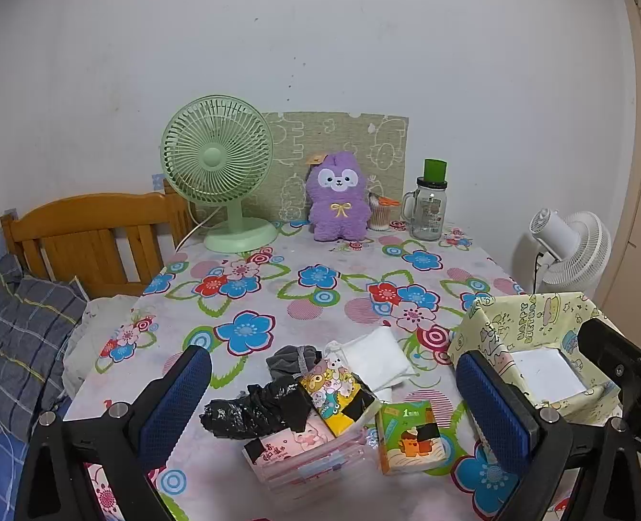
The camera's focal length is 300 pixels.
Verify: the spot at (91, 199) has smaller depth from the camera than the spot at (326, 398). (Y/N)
N
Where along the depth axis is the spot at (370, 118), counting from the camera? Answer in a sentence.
The z-distance from the camera to the spot at (370, 118) is 66.6 cm.
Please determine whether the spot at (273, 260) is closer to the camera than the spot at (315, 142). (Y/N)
Y
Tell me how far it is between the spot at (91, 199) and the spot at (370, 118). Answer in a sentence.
As the crow flies, the spot at (91, 199) to the spot at (370, 118) is 82.2 cm.
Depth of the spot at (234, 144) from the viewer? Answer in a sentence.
The distance from the camera to the spot at (234, 144) is 47.5 cm.
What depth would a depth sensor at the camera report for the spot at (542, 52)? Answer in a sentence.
The range from the camera to the spot at (542, 52) is 53.5 cm.
